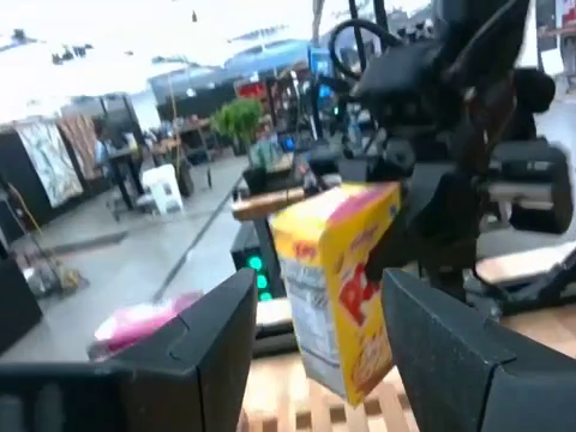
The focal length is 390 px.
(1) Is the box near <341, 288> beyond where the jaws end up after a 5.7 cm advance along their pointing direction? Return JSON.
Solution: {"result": true}
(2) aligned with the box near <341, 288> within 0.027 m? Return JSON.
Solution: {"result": false}
